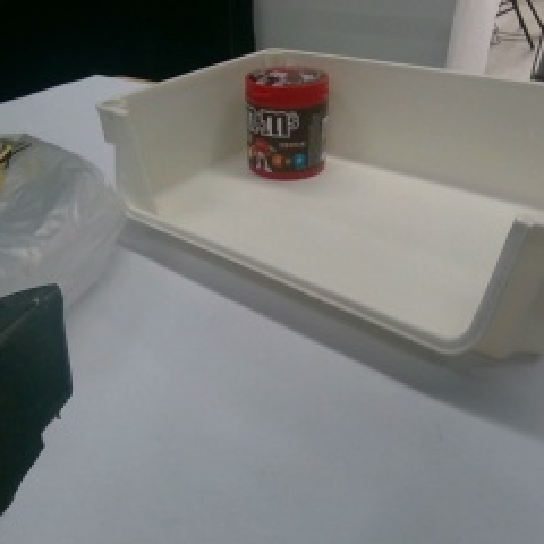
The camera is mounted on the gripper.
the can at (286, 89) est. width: 0.059 m.
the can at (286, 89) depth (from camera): 0.352 m.
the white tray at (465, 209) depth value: 0.346 m.
